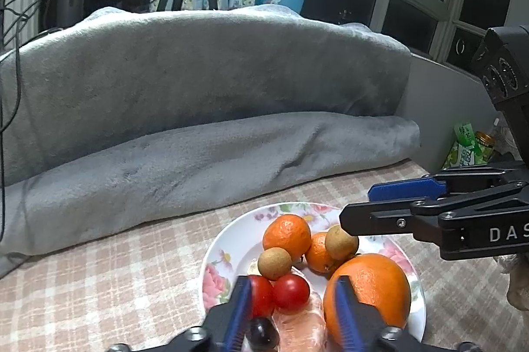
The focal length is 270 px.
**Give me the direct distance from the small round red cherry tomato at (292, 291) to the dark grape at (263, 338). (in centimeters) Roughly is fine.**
4 cm

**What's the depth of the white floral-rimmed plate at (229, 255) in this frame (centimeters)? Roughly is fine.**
21 cm

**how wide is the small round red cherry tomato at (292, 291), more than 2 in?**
Nope

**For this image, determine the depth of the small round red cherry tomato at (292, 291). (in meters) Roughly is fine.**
0.17 m

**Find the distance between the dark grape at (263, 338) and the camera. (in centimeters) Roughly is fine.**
15 cm

